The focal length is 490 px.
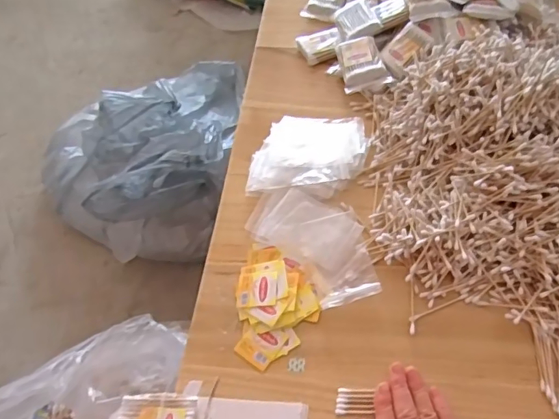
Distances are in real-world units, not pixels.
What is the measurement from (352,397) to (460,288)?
0.16 metres

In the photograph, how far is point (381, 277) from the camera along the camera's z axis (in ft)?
1.69

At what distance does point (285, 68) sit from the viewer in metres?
0.71

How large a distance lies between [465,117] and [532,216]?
0.14 meters

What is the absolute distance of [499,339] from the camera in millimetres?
473

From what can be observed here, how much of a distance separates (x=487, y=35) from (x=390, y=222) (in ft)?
0.90

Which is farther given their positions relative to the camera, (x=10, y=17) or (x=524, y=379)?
(x=10, y=17)

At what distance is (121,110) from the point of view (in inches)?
41.74

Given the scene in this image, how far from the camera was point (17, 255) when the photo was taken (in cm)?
122.7

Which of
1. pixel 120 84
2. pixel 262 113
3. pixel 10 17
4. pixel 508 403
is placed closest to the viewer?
pixel 508 403

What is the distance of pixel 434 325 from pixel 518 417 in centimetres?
10.8

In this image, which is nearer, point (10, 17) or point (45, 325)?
point (45, 325)

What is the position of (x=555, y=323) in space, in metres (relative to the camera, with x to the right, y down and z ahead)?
(0.273, 0.113, 0.466)

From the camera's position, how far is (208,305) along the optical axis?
52.9 centimetres

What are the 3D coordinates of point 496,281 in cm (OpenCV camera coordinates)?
(22.5, 7.5, 49.3)

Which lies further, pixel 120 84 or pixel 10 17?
pixel 10 17

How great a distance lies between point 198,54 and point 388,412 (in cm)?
123.9

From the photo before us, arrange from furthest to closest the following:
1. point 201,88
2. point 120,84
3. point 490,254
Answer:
point 120,84
point 201,88
point 490,254

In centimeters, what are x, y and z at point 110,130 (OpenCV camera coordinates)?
(-34.6, -16.5, 106.1)

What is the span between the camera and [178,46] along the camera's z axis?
148.5 cm

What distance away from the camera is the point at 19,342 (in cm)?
109.8

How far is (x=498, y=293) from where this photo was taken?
49.1cm

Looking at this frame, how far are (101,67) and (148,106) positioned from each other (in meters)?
0.54
